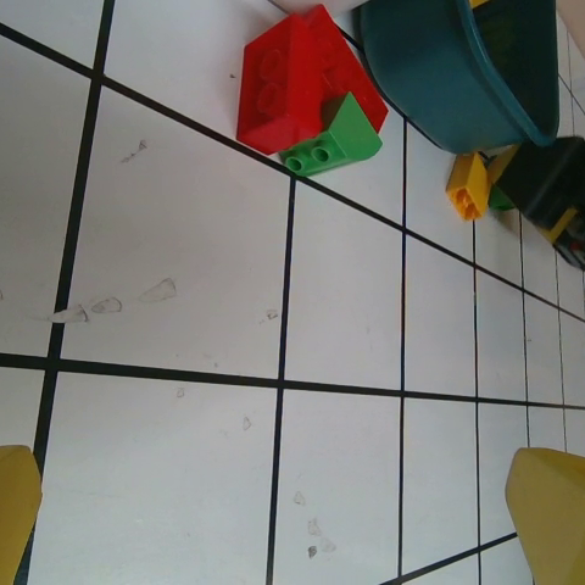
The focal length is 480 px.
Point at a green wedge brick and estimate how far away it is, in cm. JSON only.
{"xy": [335, 140], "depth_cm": 20.8}
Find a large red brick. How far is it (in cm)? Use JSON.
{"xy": [299, 79], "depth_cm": 19.4}
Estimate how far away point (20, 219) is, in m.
0.146
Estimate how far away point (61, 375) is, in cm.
15.0
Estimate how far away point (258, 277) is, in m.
0.212
